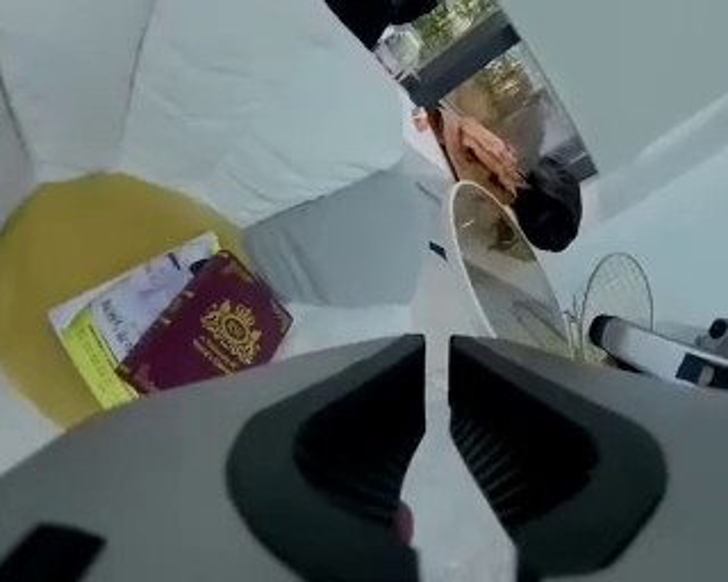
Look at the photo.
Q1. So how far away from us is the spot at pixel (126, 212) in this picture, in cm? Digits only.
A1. 47.5

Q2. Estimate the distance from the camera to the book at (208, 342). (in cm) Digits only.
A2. 47.8

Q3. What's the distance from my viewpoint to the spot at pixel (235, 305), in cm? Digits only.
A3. 51.1

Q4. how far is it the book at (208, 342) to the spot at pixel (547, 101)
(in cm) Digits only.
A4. 133.4

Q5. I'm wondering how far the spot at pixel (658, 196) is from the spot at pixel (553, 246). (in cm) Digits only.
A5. 52.2

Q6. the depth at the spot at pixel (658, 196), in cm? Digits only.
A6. 108.8

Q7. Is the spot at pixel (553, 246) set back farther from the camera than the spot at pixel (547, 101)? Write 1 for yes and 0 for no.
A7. 1

